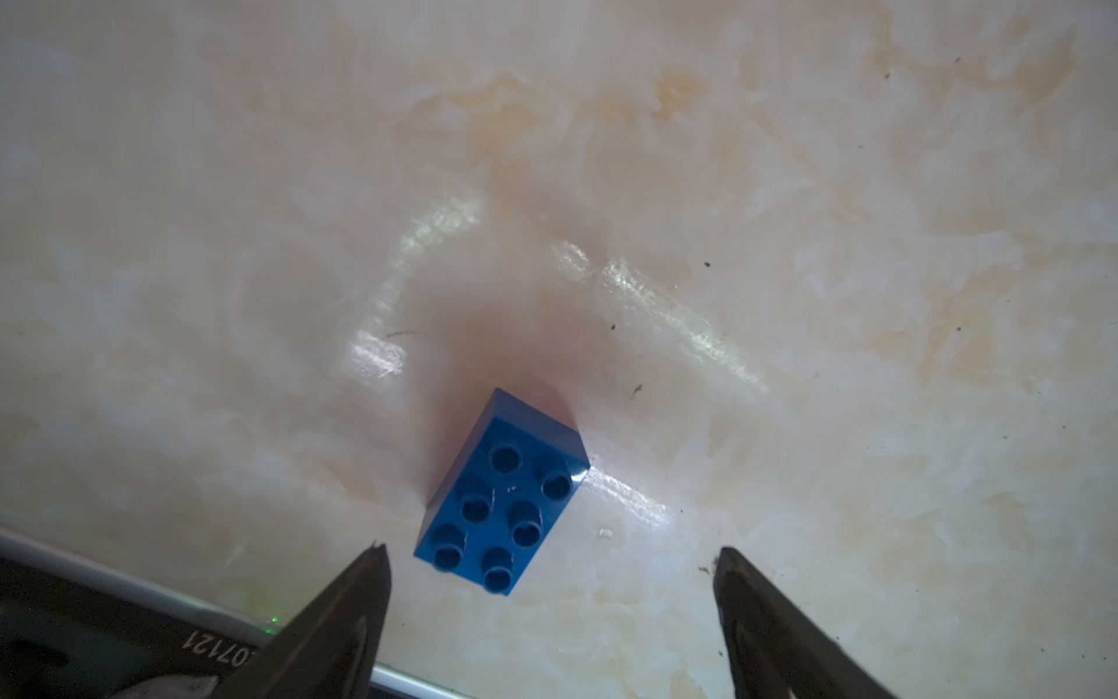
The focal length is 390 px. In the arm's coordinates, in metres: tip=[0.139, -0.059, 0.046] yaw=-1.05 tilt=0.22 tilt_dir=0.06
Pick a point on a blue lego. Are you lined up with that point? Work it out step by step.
Blue lego: pixel (522, 464)
Where the gripper would land: (542, 517)
Offset right in the image ≈ -0.005 m
Offset up in the image ≈ 0.015 m
Image right, in the arm's axes = (cos(yaw), sin(yaw)) = (cos(-1.05), sin(-1.05)) = (0.498, -0.867)
Image up, in the arm's axes = (-sin(yaw), cos(yaw)) = (0.867, 0.498)
Move = offset right * image right + offset up * image up = -0.005 * (0.498, -0.867) + 0.015 * (0.867, 0.498) = (0.011, 0.012) m
Goal = tip + move = (0.139, -0.059) + (0.011, 0.012) = (0.150, -0.047) m
Length of the move = sqrt(0.011^2 + 0.012^2) = 0.016 m
Lined up (within 0.02 m)? 0.016 < 0.02, so yes
